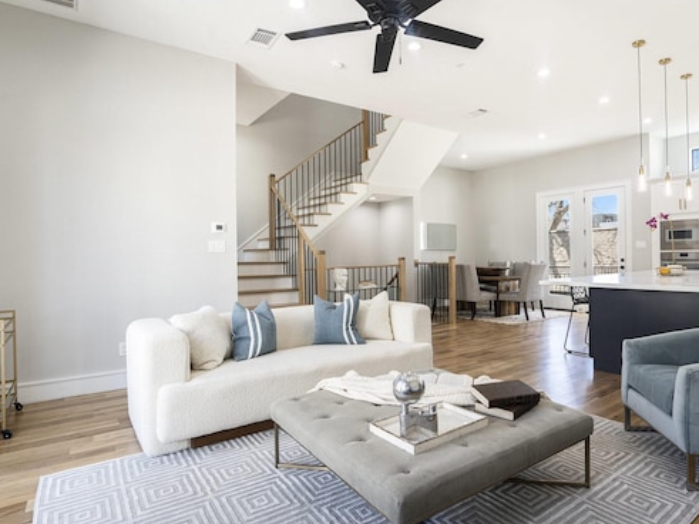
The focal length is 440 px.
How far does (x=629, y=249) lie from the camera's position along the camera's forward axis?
23.1ft

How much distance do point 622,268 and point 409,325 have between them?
5.70 meters

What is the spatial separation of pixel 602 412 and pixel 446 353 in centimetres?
197

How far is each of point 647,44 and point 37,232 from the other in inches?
214

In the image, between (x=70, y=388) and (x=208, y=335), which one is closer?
(x=208, y=335)

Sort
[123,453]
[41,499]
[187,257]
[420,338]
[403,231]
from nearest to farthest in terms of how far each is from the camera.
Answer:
[41,499]
[123,453]
[420,338]
[187,257]
[403,231]

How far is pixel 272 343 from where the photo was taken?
10.3 ft

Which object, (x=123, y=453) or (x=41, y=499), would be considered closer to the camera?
(x=41, y=499)

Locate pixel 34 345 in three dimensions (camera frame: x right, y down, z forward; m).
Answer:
(-2.45, 0.65, 3.60)

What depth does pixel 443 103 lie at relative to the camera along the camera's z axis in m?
5.44

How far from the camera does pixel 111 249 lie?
3.85 metres

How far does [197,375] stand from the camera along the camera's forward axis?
2.68 metres

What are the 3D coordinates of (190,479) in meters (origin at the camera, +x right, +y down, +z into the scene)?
(-0.79, 1.09, 2.26)

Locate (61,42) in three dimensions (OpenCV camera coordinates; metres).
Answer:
(-2.30, -1.77, 3.70)

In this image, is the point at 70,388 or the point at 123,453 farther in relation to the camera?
the point at 70,388

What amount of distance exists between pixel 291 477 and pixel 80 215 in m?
2.85

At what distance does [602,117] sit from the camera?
19.5 feet

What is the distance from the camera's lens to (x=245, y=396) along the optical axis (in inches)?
105

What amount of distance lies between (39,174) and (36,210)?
0.92ft

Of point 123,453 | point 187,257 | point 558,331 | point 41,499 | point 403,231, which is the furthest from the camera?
point 403,231

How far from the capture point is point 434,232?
897 centimetres

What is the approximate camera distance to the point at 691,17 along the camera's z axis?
10.9 feet

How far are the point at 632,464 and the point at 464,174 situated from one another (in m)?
8.27
